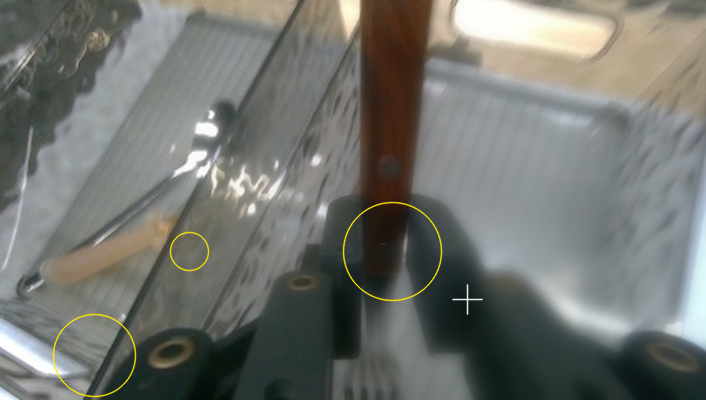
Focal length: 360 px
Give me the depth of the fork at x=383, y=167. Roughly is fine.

About 82 mm.

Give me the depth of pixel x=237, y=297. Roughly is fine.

That's 151 mm.

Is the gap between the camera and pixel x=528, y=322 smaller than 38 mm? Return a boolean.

false

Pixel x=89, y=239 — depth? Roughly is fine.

Its depth is about 249 mm.

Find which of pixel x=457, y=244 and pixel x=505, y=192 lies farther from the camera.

It's pixel x=505, y=192.

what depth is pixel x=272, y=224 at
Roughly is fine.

Somewhere near 161 mm.

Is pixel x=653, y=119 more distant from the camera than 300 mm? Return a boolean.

false

